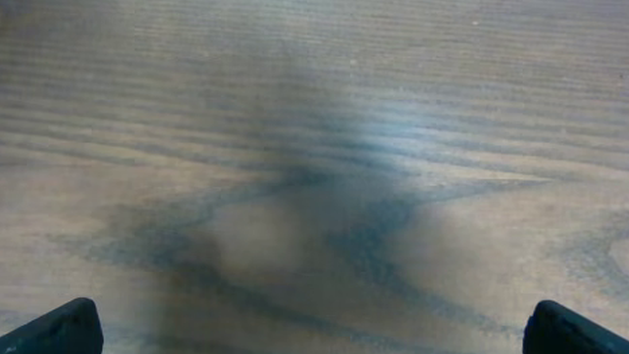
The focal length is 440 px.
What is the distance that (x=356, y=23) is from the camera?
24.7 centimetres

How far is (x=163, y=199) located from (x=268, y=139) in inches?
2.27

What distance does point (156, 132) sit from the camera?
21.5cm

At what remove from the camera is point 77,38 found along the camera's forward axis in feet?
0.760

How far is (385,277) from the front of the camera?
19.7 centimetres

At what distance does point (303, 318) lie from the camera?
18.8 centimetres

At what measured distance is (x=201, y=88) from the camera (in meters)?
0.225

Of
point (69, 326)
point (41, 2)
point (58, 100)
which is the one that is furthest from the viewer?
point (41, 2)

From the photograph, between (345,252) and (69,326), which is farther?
(345,252)

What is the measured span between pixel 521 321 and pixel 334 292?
84 millimetres

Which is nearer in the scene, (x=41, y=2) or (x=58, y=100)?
(x=58, y=100)

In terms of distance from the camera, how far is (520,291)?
19.9cm

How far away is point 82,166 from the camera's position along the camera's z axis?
0.674ft

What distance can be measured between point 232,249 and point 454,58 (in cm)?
15.8

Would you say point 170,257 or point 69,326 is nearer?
point 69,326

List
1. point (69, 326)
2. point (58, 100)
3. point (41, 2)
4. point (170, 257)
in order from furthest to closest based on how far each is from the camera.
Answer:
point (41, 2), point (58, 100), point (170, 257), point (69, 326)

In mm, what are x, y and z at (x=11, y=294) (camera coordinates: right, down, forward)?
(-129, 50, 183)

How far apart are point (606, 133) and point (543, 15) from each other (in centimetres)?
8.1

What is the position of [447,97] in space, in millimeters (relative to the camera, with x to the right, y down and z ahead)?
(71, -42, 233)

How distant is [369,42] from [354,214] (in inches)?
3.96

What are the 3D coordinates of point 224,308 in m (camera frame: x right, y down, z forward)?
(-0.039, 0.056, 0.187)

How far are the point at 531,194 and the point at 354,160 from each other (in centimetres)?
8.9

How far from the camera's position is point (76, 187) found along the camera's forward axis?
0.201m
